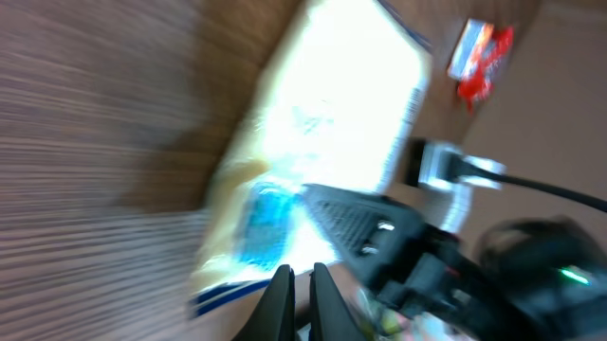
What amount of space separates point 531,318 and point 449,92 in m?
0.372

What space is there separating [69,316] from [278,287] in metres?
0.179

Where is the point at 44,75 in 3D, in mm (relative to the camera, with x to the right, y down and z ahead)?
(-102, -38, 120)

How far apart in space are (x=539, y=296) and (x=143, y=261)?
26.7 centimetres

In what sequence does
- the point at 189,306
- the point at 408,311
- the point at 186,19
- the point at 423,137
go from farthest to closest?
1. the point at 423,137
2. the point at 189,306
3. the point at 408,311
4. the point at 186,19

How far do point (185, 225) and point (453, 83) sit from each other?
46.0 centimetres

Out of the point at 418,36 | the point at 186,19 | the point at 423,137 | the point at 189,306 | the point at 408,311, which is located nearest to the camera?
the point at 186,19

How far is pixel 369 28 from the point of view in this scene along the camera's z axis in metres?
0.257

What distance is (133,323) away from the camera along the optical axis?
0.736 ft

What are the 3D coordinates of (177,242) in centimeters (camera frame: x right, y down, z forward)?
(-9.0, 5.0, 21.7)

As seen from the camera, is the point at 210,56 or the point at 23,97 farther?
the point at 210,56

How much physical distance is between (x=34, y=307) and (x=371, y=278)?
199 millimetres

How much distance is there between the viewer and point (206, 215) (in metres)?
0.225

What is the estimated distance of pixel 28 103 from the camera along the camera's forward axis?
0.395 ft

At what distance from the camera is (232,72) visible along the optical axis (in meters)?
0.182

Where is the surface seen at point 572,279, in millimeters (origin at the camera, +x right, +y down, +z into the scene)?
(175, 71, 198)

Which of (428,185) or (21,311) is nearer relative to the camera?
(21,311)

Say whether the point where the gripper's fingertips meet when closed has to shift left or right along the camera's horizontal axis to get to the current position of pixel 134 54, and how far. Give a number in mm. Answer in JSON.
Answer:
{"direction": "left", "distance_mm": 76}

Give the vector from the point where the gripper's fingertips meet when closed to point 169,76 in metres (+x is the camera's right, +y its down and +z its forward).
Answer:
(-0.068, -0.082, 0.060)

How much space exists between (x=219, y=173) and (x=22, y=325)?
133 mm

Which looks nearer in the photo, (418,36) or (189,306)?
(189,306)

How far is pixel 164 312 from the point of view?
9.59 inches

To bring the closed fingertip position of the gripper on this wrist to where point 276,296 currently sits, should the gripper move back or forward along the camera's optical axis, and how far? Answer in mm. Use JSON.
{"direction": "back", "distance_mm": 23}

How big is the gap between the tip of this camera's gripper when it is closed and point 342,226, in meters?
0.126

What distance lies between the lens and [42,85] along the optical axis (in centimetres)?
12.1

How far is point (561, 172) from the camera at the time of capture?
698 millimetres

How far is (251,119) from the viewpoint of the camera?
0.695 feet
